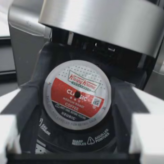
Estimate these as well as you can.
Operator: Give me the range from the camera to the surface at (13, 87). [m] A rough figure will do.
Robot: Roughly 0.56 m
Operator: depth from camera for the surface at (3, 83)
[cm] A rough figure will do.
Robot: Roughly 56 cm
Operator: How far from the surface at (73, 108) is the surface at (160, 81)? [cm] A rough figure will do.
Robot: Roughly 15 cm
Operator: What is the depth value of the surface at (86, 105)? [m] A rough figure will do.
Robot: Roughly 0.12 m
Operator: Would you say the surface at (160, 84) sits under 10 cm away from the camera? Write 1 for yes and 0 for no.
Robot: 0
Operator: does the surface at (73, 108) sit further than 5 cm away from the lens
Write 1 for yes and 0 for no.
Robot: 1
